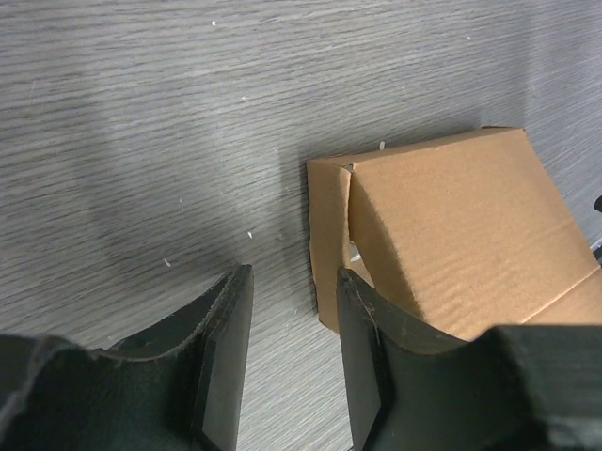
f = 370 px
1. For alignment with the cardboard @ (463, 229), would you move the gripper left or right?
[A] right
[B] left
A
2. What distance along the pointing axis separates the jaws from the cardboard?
1.3 cm.
